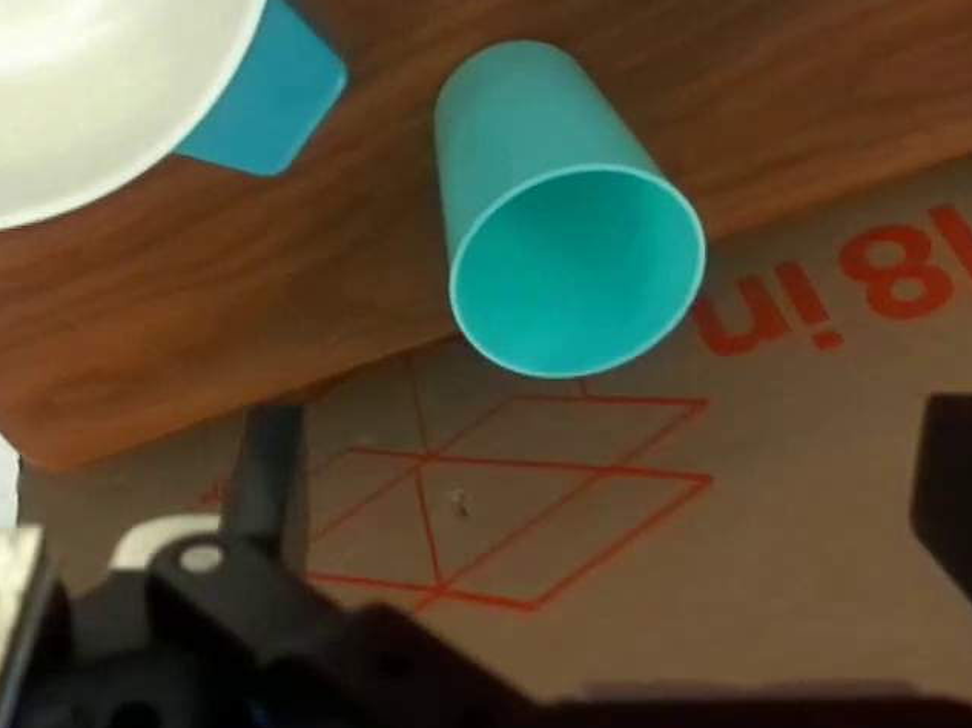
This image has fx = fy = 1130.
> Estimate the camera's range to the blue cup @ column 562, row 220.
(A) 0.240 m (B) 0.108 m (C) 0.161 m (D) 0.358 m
A
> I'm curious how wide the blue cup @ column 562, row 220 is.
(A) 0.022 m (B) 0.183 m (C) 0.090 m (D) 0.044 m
D
